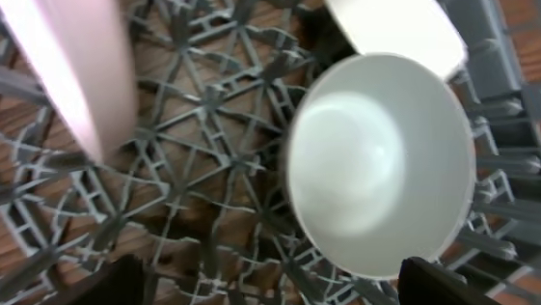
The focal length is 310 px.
How far does the surface at (172, 101) lie from the point of view of this shot in inches? Just the number.
10.4
What's farther from the viewpoint: the surface at (480, 199) or the surface at (180, 71)?
surface at (480, 199)
Tell me which of the surface at (256, 13) and the surface at (26, 139) is more distant from the lens.
surface at (256, 13)
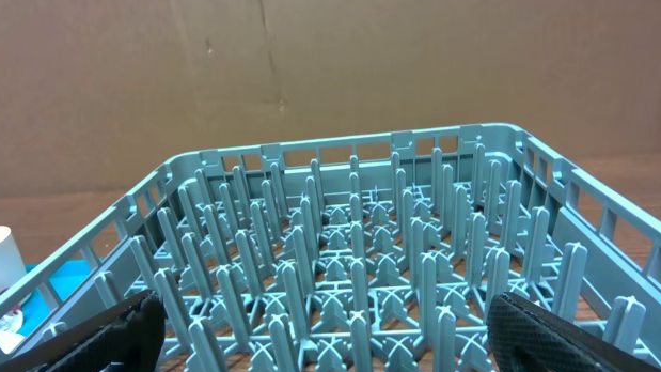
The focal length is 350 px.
How far does the surface at (525, 95) lie from the point of view of this shot in inches? Just the number.
21.3
What's farther from the viewpoint: the surface at (515, 46) or the surface at (109, 113)?
surface at (109, 113)
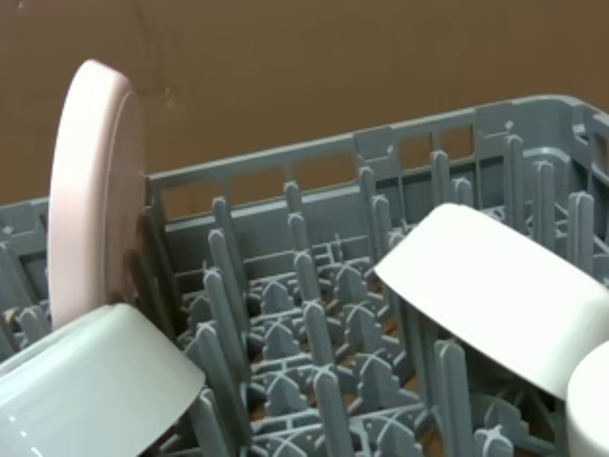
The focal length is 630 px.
How far does the surface at (339, 43) lie from the point of view of this shot in inches? Just the number.
22.5
What's farther from the viewpoint: the surface at (220, 185) or the surface at (302, 380)?
surface at (220, 185)
